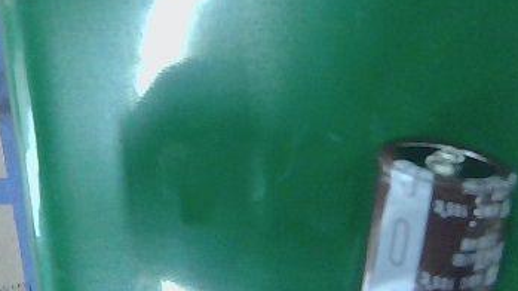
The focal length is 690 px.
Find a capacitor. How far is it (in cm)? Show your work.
Position in the image: (441, 205)
Edges: (367, 259), (494, 280)
Span in pixels = sqrt((494 - 367)^2 + (280 - 259)^2) = 129 px
Real span ≈ 3.2 cm
Depth = focal length * real span / span in pixels = 690 * 3.2 / 129 = 17.1 cm
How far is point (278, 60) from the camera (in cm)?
17.0
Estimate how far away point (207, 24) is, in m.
0.166
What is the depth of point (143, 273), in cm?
18.3
